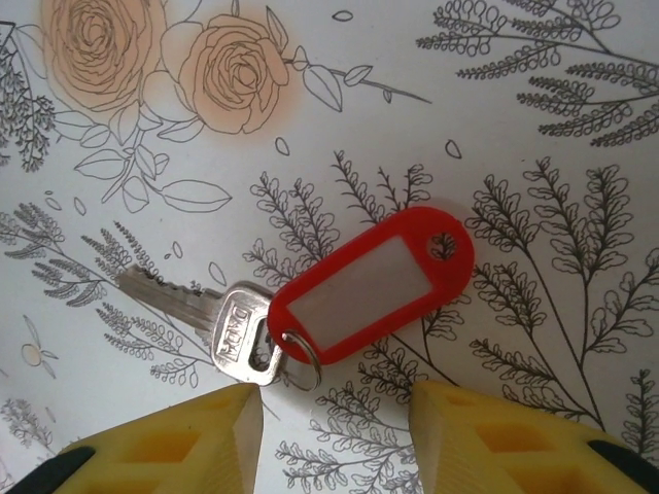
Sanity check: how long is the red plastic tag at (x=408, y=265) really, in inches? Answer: 1.9 inches.
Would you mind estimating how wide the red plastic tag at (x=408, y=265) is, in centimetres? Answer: 2.2 centimetres.
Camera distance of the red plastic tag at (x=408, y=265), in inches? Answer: 3.3 inches.
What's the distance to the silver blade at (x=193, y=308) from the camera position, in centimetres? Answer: 10.6 centimetres.
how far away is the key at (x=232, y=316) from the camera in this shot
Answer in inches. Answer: 4.0 inches.
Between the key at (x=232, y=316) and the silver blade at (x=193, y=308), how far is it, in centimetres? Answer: 1.2 centimetres.
